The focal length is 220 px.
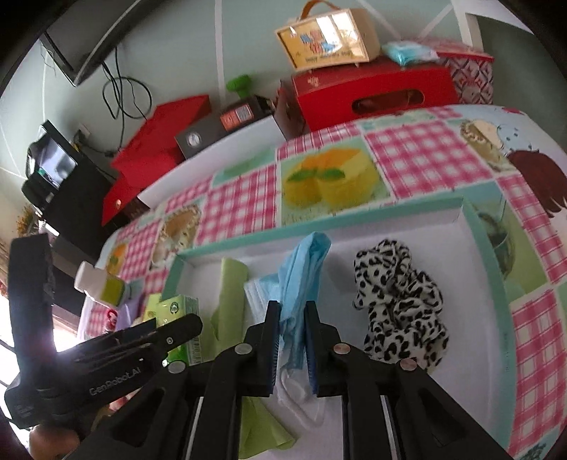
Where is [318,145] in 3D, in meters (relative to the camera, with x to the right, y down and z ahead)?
(0.040, -0.137, 0.262)

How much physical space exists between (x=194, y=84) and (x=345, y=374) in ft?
2.405

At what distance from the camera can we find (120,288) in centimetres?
28.1

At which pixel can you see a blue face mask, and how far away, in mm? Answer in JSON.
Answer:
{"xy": [301, 279], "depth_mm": 118}

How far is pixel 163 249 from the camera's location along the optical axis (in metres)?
0.303

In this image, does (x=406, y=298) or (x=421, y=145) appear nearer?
(x=406, y=298)

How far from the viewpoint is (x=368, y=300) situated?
0.110m

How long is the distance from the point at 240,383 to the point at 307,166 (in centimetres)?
23.9

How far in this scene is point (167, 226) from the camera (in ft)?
1.092

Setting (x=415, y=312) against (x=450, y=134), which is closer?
(x=415, y=312)

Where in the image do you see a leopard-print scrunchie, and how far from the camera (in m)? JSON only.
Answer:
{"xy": [400, 304], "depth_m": 0.105}

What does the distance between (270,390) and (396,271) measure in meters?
0.091

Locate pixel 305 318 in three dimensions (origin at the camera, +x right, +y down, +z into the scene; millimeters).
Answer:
(9, 35, 108)

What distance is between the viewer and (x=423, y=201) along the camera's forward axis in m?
0.134

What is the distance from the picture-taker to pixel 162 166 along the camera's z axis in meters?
0.393

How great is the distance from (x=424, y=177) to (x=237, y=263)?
19.6 centimetres

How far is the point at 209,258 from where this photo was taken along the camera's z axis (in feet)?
0.730

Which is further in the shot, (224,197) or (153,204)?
(153,204)

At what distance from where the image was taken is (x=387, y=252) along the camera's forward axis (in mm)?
124

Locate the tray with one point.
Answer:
(478, 226)
